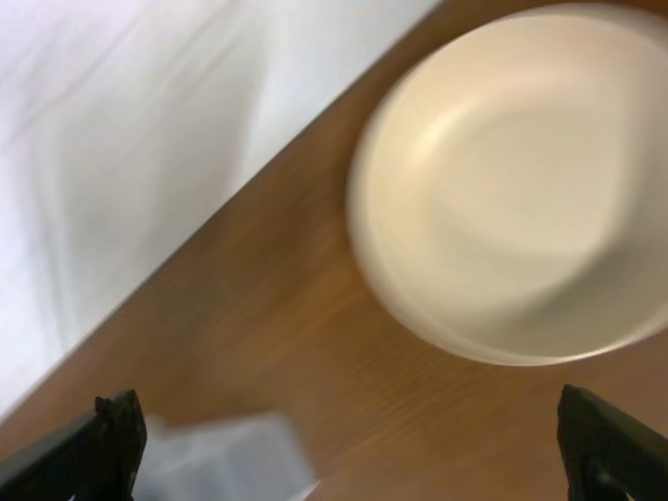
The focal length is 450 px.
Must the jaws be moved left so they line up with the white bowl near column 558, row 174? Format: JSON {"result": false}
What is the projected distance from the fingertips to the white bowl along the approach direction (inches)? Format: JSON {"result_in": 8.3}
